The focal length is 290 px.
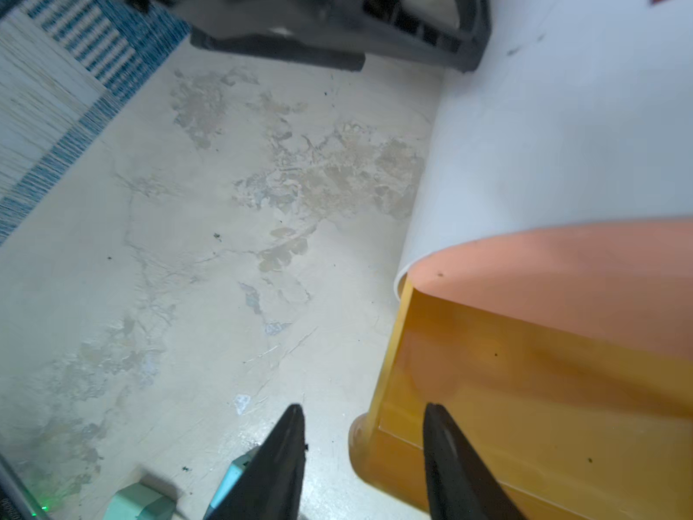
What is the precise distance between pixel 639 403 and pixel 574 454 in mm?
46

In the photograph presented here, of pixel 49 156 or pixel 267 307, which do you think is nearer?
pixel 267 307

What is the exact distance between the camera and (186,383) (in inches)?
12.09

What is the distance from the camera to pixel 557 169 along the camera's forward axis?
0.061 meters

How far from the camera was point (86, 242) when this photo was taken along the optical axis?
1.239 ft

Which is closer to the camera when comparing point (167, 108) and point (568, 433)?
point (568, 433)

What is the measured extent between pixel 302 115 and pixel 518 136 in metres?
0.348

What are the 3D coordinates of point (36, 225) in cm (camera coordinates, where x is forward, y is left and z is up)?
(39.8, 39.4, 4.1)

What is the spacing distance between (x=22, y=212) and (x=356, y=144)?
19.36 inches

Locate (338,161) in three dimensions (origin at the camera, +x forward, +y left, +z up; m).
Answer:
(0.348, 0.008, 0.110)

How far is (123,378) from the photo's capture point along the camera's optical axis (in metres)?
0.321

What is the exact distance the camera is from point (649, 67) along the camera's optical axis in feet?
0.172

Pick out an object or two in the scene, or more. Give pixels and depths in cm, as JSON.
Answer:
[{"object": "yellow drawer", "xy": [539, 405], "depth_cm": 15.8}]

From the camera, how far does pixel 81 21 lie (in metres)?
0.406

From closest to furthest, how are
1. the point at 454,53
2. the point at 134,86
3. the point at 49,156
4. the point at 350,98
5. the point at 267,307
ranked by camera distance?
the point at 454,53 < the point at 267,307 < the point at 350,98 < the point at 49,156 < the point at 134,86

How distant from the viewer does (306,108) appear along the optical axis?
0.378m

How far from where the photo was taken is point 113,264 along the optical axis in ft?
1.188

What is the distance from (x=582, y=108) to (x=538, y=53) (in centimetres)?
2.7
